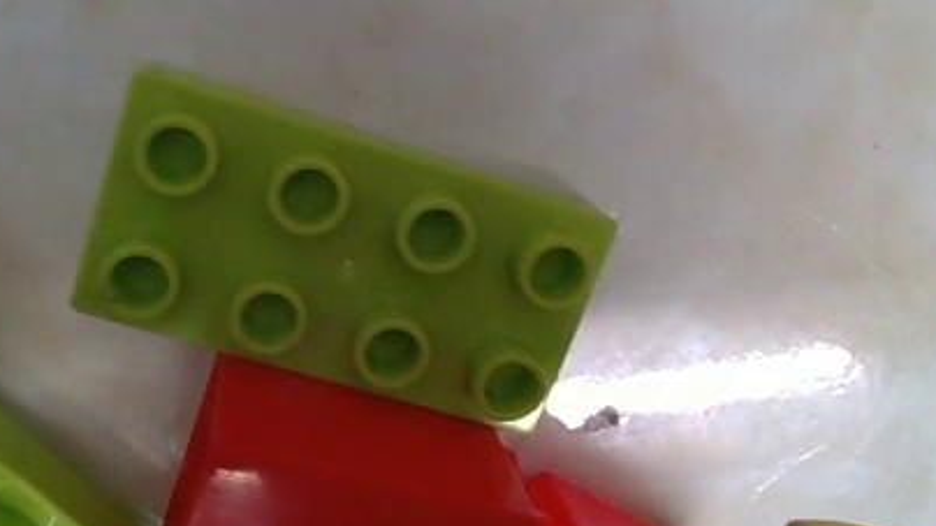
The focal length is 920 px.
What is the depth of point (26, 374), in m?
0.125
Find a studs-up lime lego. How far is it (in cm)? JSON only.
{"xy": [267, 232], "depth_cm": 11.1}
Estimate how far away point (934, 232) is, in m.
0.131
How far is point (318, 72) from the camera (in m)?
0.118
